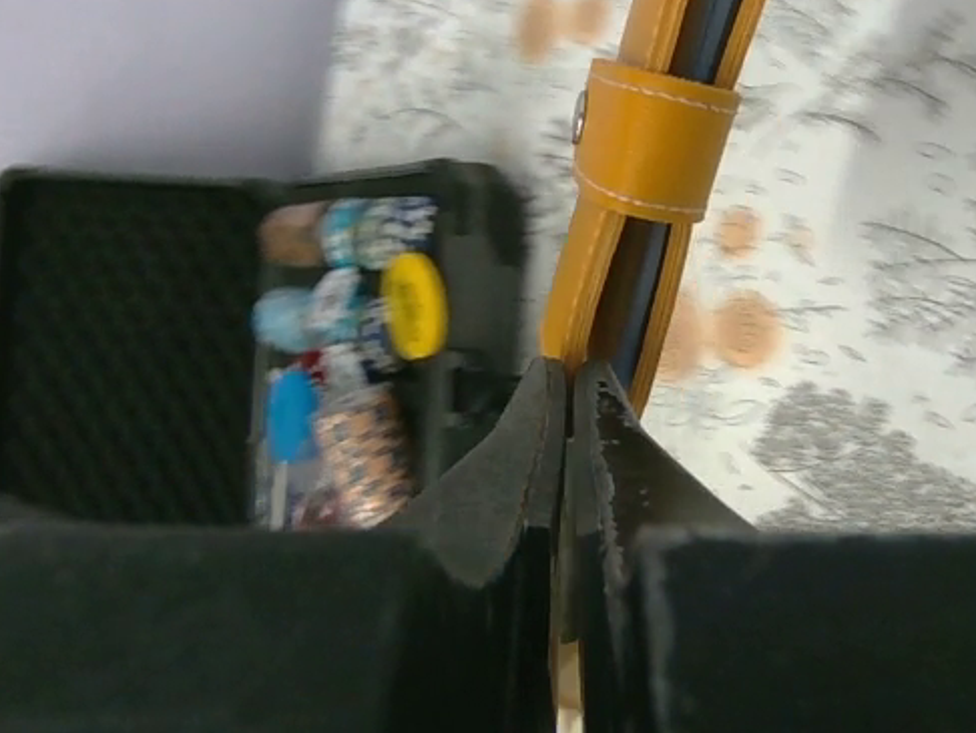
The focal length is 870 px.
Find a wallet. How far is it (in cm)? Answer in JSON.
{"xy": [659, 99], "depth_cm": 13.4}
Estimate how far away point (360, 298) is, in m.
0.46
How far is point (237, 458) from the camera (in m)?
0.58
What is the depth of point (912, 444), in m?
0.28
